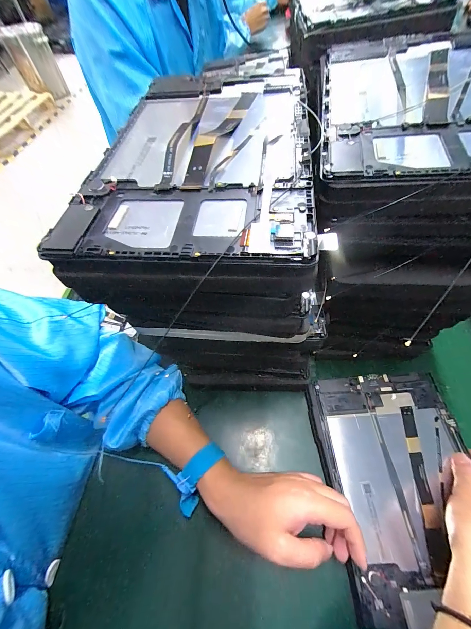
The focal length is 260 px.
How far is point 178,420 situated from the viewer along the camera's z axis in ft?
0.91

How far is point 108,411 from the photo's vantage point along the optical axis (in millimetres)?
289

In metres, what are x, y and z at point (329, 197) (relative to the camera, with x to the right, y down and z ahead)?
(0.062, -0.077, 0.168)

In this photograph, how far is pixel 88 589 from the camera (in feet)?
0.84

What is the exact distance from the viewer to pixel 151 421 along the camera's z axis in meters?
0.28

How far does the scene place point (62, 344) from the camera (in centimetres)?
25.7

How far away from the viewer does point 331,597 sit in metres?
0.24

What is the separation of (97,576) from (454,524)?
338mm

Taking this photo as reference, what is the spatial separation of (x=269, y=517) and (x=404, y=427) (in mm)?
185

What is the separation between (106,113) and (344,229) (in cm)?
72.7

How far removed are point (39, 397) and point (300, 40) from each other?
476 millimetres

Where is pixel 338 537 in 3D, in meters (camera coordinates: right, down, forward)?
(0.097, 0.208, 0.240)

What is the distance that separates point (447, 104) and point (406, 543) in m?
0.37

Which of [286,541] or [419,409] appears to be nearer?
[286,541]

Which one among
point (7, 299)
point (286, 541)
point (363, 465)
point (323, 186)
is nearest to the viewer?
point (323, 186)

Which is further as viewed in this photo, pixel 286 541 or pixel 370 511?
pixel 370 511

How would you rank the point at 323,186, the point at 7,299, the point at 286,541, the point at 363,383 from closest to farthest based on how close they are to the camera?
the point at 323,186, the point at 286,541, the point at 7,299, the point at 363,383

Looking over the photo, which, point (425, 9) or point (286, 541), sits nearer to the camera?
point (286, 541)

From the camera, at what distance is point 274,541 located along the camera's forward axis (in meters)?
0.22

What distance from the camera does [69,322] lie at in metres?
0.27

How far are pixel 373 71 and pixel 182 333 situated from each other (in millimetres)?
335

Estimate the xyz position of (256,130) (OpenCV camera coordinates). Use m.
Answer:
(0.016, -0.139, 0.194)

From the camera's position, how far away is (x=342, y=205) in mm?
172
